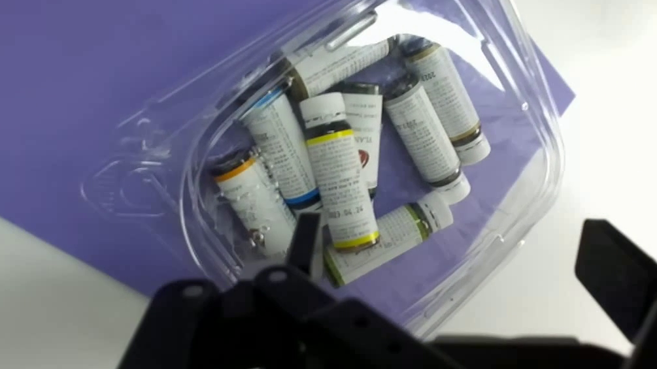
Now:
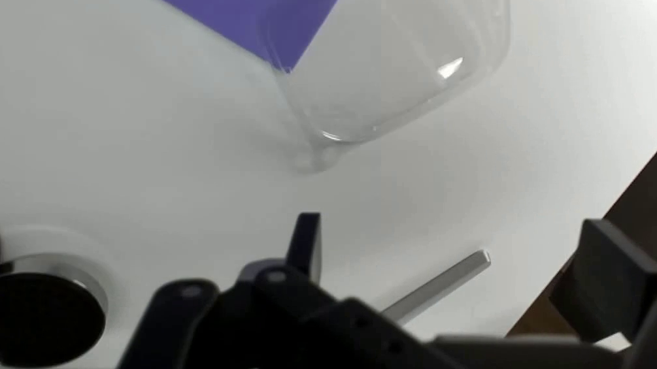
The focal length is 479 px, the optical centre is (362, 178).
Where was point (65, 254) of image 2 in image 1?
out of view
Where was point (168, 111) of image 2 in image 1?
out of view
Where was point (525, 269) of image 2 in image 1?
out of view
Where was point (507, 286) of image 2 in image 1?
out of view
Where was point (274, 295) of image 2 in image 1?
on the gripper
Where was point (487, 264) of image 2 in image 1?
out of view
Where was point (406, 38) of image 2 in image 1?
hidden
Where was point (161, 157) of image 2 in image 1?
out of view
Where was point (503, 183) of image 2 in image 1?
out of view
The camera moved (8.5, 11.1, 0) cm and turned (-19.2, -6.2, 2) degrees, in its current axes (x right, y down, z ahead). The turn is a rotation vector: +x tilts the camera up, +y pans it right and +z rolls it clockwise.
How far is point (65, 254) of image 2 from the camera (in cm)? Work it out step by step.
In image 1: out of view, so can't triangulate
Depth ≈ 35.0 cm
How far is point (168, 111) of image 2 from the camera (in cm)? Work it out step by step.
In image 1: out of view, so can't triangulate
Depth ≈ 32.3 cm
